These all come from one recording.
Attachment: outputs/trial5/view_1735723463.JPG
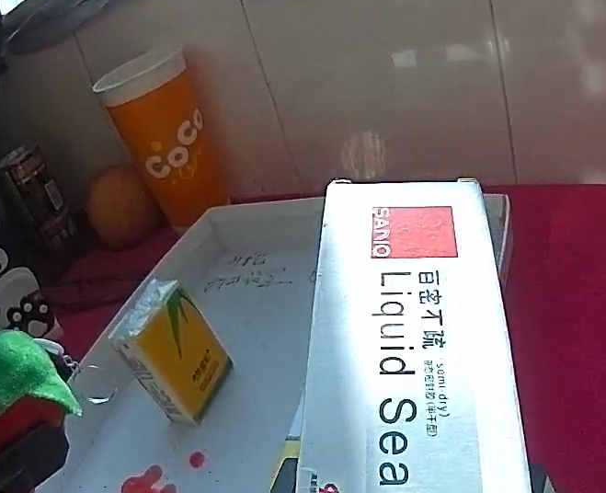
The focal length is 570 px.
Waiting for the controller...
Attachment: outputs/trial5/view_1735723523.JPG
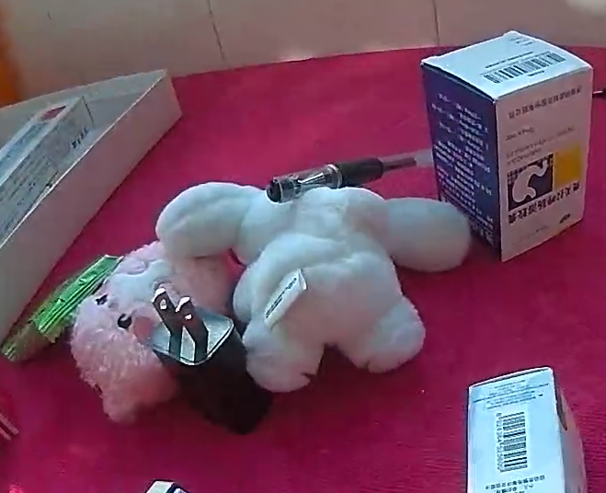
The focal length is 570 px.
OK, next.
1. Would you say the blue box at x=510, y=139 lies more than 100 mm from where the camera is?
Yes.
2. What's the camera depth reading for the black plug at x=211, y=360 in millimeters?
177
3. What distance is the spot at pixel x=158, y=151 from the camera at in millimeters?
410
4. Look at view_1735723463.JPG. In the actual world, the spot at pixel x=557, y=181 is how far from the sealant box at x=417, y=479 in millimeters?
403
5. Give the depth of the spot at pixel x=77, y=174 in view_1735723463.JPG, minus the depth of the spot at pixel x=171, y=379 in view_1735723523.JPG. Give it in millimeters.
431
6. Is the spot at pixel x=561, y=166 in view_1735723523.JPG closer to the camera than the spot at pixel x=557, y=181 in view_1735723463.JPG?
Yes.
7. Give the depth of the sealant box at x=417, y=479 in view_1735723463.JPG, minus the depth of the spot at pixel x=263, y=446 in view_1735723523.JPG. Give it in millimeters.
-98
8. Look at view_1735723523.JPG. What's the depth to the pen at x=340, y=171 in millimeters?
216
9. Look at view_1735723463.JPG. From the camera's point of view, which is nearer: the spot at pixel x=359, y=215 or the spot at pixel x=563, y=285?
spot at pixel x=359, y=215
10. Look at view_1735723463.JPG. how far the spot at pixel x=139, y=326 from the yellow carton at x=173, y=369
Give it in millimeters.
34
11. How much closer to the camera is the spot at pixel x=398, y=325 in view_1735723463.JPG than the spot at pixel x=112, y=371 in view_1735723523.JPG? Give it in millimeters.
78
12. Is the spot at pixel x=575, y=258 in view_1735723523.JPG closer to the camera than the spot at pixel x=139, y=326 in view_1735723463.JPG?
Yes.
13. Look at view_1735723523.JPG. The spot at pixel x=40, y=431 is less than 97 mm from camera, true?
No.
